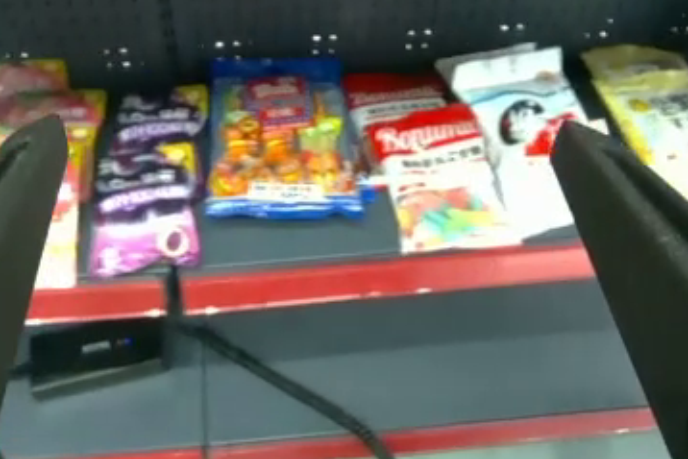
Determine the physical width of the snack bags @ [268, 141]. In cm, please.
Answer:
15.0cm.
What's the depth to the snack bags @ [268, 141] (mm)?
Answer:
689mm.
